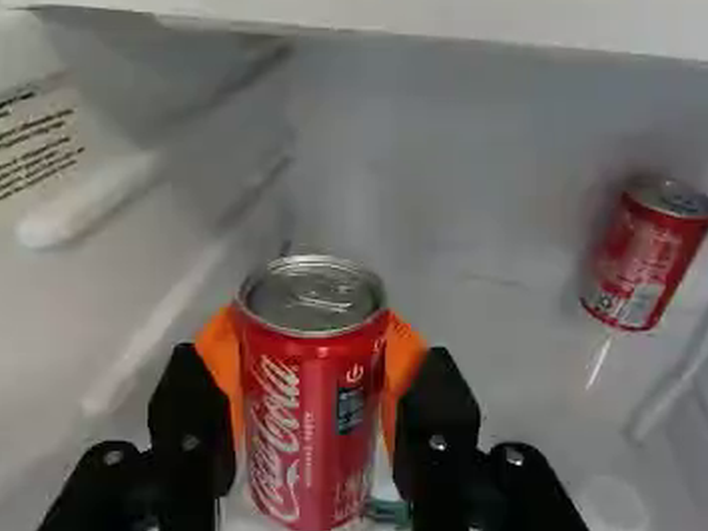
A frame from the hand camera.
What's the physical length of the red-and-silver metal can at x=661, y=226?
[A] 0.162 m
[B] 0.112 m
B
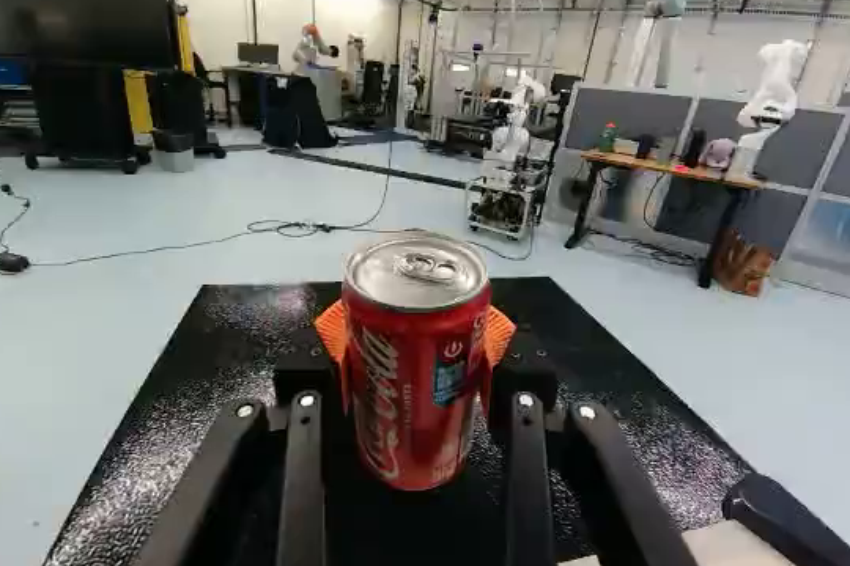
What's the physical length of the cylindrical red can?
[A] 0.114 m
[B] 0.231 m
A
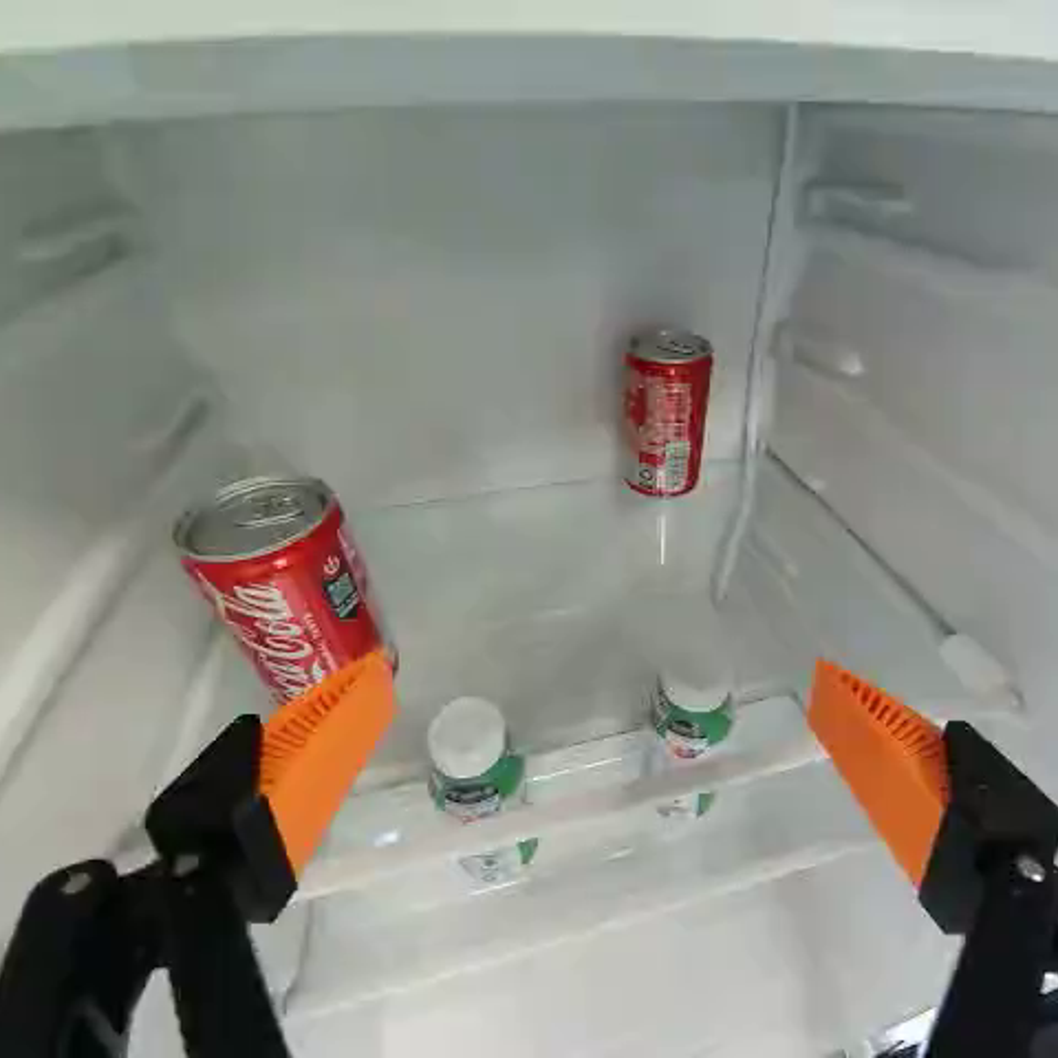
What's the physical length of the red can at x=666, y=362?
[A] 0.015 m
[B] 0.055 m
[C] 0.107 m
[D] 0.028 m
C
